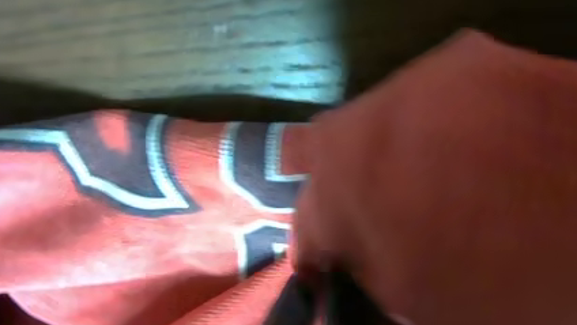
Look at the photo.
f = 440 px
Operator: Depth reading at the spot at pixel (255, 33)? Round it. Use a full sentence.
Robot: Looking through the camera, the spot at pixel (255, 33) is about 0.07 metres away.
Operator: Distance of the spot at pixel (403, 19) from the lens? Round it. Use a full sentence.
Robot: From the viewpoint of this photo, the spot at pixel (403, 19) is 0.07 metres away.
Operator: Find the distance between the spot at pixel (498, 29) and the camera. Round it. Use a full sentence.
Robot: The spot at pixel (498, 29) sits 0.06 metres from the camera.
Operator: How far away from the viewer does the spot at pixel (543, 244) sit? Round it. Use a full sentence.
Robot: The spot at pixel (543, 244) sits 0.07 metres from the camera.
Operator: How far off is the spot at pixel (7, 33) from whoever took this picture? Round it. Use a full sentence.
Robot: Seen from the camera, the spot at pixel (7, 33) lies at a depth of 0.09 metres.
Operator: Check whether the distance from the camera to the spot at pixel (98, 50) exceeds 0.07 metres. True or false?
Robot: True
